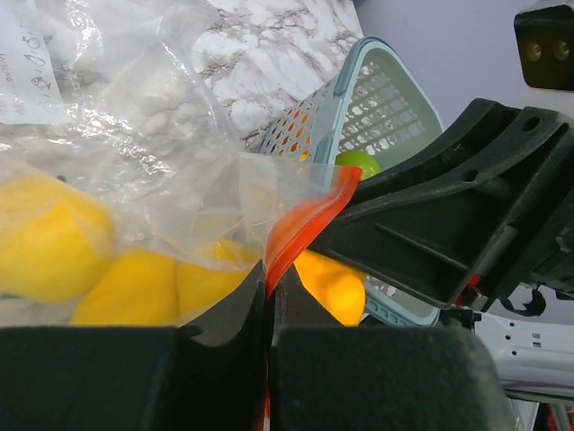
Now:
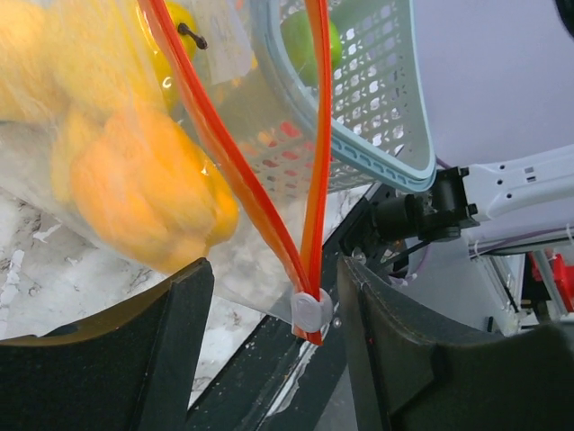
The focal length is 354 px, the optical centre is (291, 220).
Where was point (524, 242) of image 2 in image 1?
[534, 390]
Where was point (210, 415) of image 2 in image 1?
out of view
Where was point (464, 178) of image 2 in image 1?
[476, 323]
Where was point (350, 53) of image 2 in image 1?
hidden
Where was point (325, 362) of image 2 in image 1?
out of view
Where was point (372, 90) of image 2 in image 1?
hidden
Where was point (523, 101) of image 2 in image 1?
hidden
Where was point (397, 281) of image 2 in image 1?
hidden
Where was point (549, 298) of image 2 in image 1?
out of view
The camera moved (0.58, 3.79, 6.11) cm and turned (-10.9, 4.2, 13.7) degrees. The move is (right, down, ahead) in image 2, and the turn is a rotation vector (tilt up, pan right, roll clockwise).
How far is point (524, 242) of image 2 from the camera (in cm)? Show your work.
Same point in image 1: (534, 390)
Lens distortion: small
Corrected for the turn = (534, 390) rotated by (10.9, -4.2, -13.7) degrees = (508, 256)
Parallax in x = 508 - 524 = -16 px
Pixels from centre = 508 - 291 = 217 px
Depth = (focal length × move right - pixels from centre × move ahead) / parallax = (354 × 0.58 - 217 × 6.11) / (-16) = (205.32 - 1325.87) / (-16) = -1120.55 / (-16) = 70.0 cm
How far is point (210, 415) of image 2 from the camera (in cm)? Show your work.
Same point in image 1: out of view, so can't triangulate
Depth ≈ 29.6 cm
